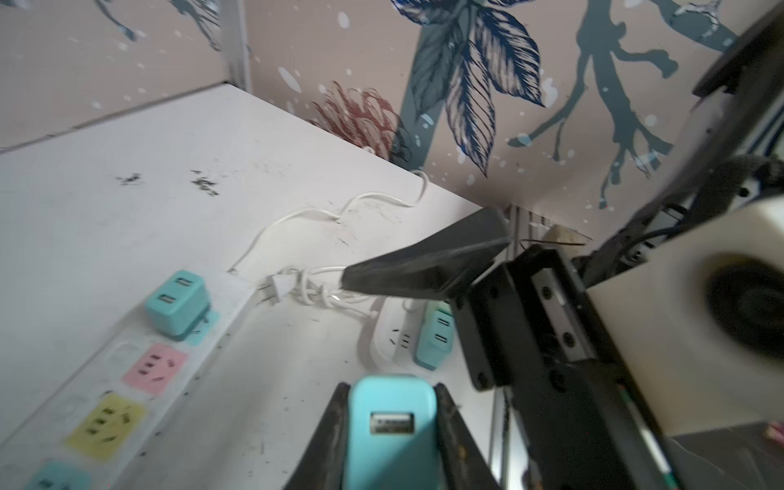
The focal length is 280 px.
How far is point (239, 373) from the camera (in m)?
0.276
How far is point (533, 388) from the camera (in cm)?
12.2
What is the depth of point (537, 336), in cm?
12.8
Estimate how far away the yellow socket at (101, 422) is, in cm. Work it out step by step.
Actual size ~ 3.3 cm
Endpoints: (90, 413), (123, 440)
Size in pixels = sqrt((123 - 90)**2 + (440 - 413)**2) = 43 px
Distance = focal length * actual size / size in pixels = 280 * 3.3 / 43 = 21.5 cm
